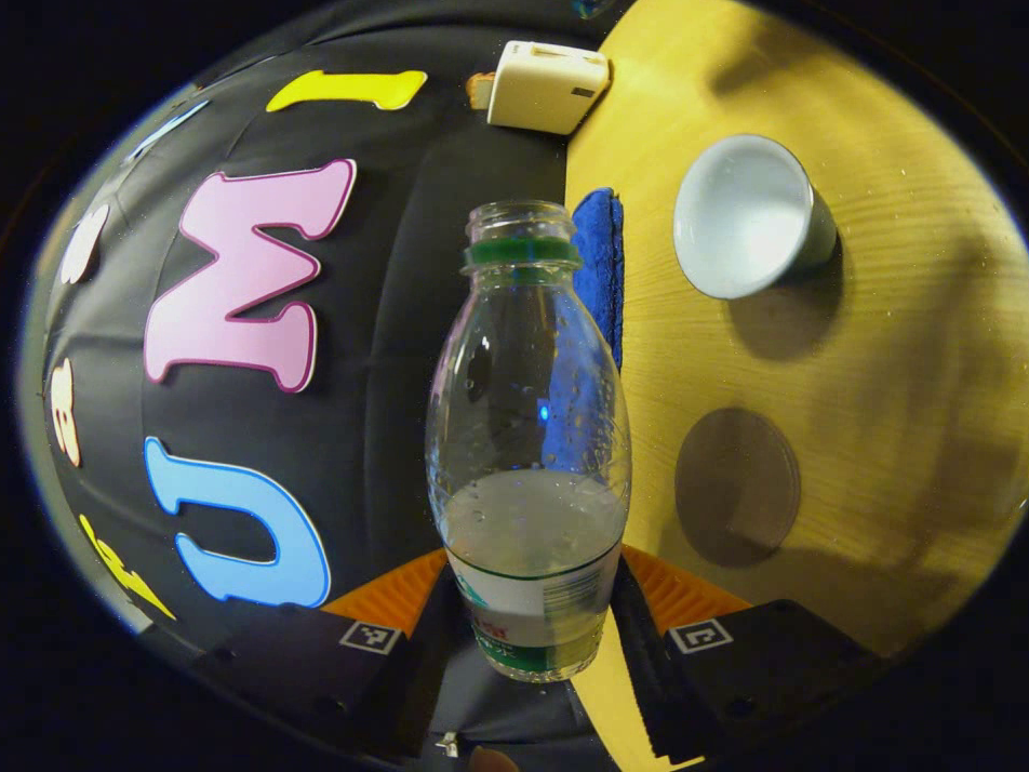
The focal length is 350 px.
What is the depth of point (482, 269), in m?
0.087
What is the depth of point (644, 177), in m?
0.262
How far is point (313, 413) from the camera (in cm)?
37.8
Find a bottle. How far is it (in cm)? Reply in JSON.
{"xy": [529, 449], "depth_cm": 8.3}
